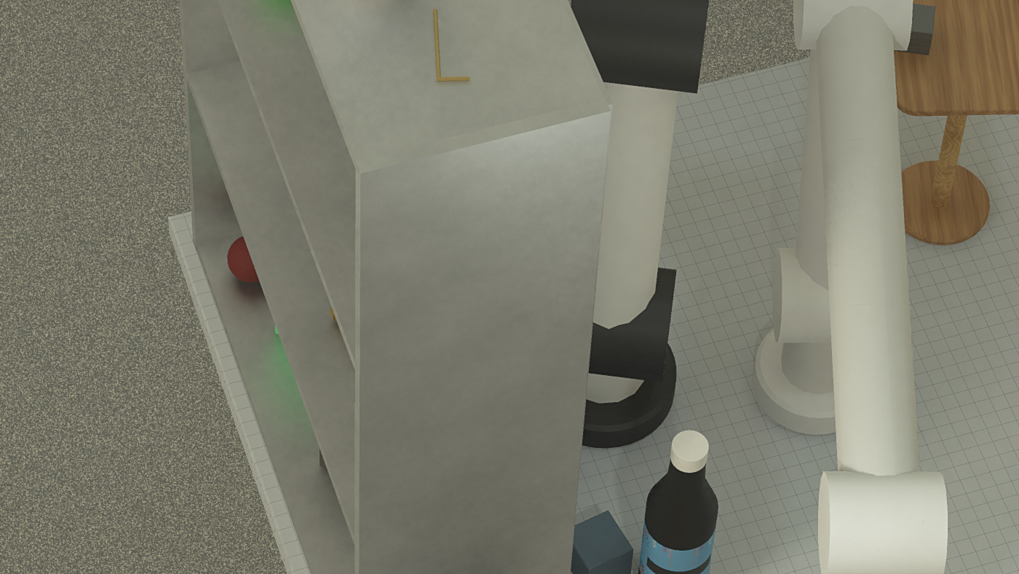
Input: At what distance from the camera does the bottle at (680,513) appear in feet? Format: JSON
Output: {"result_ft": 10.8}
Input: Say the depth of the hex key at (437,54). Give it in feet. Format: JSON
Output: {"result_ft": 9.1}
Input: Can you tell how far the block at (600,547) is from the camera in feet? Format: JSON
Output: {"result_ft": 11.2}
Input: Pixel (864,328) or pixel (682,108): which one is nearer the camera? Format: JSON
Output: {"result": "pixel (864,328)"}
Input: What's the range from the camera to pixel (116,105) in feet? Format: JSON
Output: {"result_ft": 16.0}
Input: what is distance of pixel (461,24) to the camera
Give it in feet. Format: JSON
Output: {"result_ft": 9.2}
